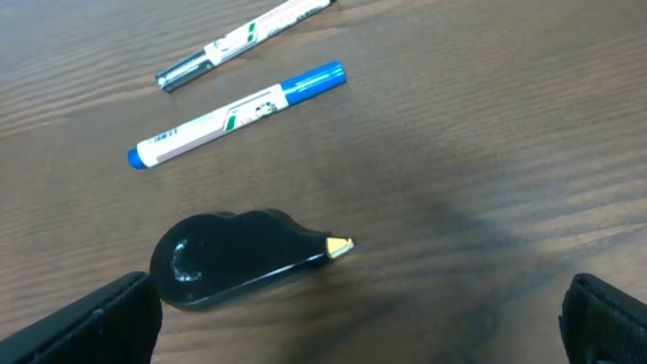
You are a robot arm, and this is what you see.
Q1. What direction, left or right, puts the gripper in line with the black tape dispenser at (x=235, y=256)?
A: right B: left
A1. B

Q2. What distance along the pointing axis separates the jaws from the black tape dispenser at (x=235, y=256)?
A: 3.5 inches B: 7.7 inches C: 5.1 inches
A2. A

